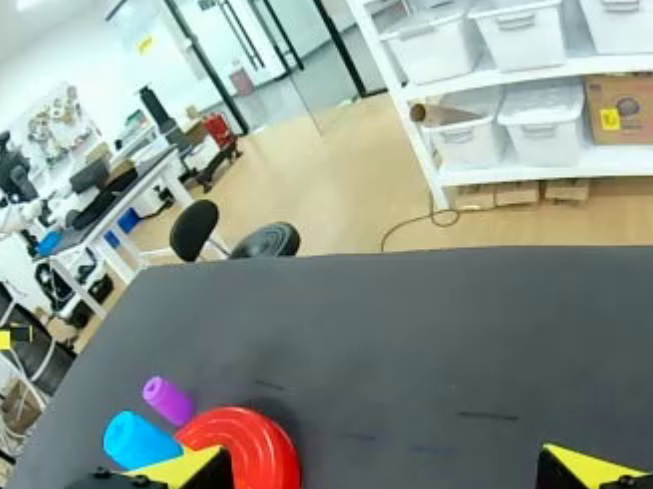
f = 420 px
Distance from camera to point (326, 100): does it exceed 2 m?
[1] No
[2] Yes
2
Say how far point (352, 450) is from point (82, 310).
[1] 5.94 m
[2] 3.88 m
2
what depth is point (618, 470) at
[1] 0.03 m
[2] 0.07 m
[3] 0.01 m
2
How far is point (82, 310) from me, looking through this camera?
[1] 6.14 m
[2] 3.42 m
2
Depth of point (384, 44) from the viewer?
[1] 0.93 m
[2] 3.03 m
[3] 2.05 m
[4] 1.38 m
4
